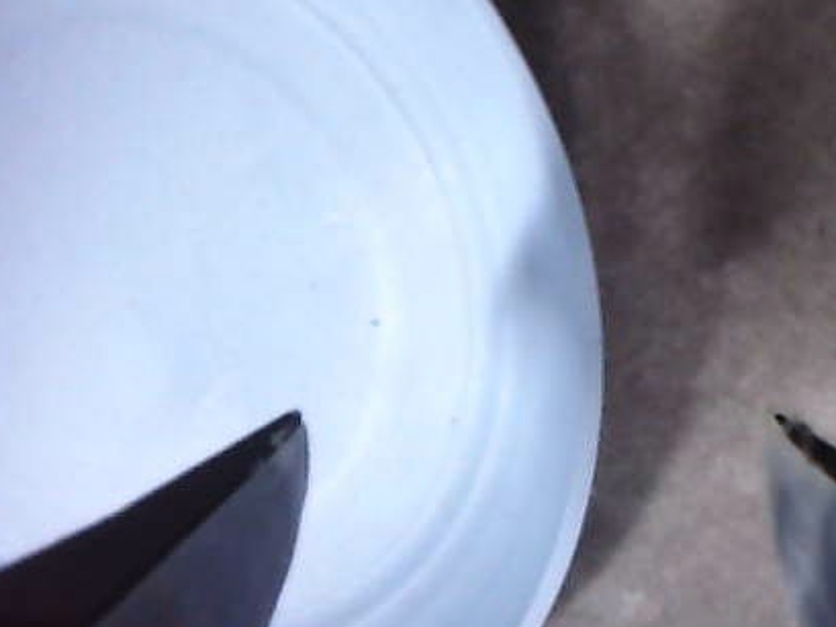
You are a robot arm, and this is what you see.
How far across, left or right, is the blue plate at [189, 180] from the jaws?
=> Left: 68mm
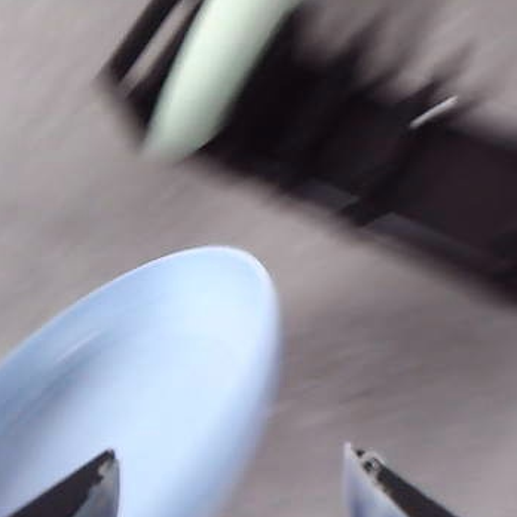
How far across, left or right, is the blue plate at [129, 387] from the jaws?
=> Left: 62mm
